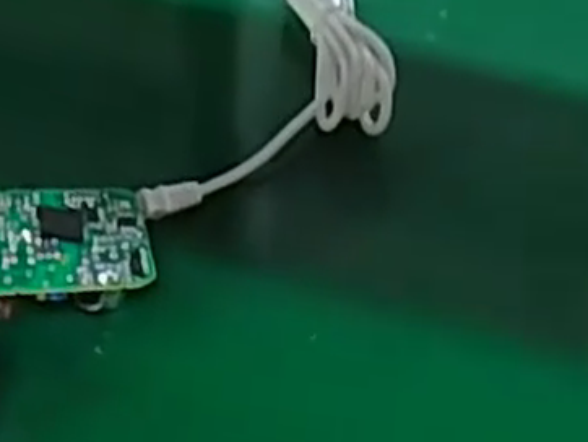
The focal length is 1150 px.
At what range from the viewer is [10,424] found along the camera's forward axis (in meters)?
0.350

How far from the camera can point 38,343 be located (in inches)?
13.82

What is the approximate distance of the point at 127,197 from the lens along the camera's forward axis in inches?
14.30

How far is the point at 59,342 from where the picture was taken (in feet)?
1.168

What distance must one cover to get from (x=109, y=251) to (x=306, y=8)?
128mm

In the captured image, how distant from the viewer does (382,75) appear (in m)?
0.389

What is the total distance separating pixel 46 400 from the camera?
1.169 feet

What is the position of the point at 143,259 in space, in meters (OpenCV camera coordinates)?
(-0.046, 0.012, 0.347)

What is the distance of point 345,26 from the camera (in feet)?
1.342

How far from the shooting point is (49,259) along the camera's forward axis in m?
0.339

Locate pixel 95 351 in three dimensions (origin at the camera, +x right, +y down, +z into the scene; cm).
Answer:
(-6.4, 4.2, 36.4)

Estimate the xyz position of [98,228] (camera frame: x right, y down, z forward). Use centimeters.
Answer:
(-6.0, 0.2, 35.0)

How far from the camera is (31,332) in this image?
349 millimetres
